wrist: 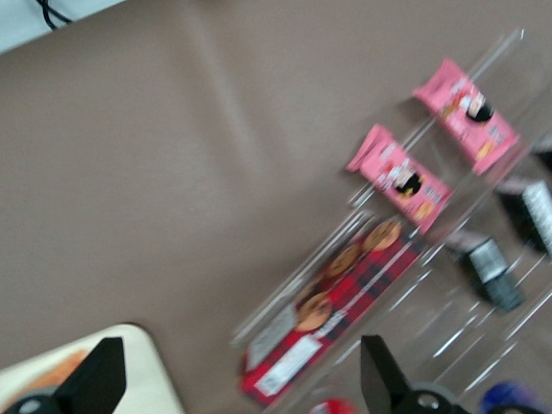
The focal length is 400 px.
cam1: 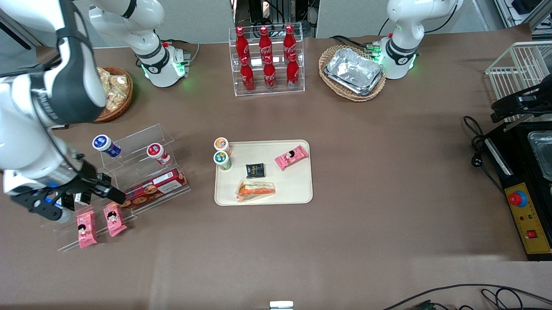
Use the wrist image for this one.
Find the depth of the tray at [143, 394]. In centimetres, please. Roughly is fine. approximately 53 centimeters
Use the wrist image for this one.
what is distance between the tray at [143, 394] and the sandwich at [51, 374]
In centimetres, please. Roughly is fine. approximately 12 centimeters
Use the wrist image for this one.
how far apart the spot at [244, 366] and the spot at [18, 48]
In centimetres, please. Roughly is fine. approximately 48 centimeters
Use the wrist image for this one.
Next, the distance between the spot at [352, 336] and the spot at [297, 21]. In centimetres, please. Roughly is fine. approximately 41 centimeters
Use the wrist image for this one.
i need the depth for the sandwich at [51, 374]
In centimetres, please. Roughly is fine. approximately 52 centimeters
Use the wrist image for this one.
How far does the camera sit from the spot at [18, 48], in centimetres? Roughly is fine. approximately 50 centimeters
